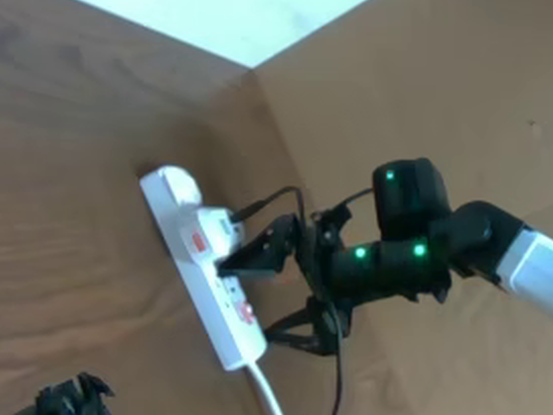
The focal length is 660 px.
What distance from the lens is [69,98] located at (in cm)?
64.7

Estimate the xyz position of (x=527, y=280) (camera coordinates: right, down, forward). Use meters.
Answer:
(0.209, 0.061, 0.522)

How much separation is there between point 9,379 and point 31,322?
4.6cm

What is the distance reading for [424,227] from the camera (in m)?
0.605

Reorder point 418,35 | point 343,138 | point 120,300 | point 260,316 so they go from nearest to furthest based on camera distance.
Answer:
point 120,300
point 260,316
point 418,35
point 343,138

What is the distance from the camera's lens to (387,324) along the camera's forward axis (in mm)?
1030

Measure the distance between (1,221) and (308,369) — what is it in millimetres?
418

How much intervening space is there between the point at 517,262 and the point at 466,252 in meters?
0.049

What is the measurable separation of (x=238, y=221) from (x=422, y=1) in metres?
0.512

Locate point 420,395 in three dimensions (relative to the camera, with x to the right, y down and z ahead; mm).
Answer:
(226, 295, 1011)

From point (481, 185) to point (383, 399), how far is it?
0.347 m

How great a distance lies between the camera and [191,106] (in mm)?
854

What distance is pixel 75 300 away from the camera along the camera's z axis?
1.750 ft

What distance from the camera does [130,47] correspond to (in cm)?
79.0

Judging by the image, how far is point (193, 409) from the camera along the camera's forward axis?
23.08 inches

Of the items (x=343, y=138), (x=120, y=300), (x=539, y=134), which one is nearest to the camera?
(x=120, y=300)

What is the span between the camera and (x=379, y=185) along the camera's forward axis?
637mm

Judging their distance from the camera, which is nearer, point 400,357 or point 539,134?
point 539,134

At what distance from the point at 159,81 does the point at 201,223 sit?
0.823 feet

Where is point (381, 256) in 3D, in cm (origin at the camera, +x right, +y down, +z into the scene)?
(9.9, 4.5, 60.7)

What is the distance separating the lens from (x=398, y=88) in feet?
3.271

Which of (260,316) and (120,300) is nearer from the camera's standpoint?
(120,300)

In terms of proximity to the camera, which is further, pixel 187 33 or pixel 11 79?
pixel 187 33
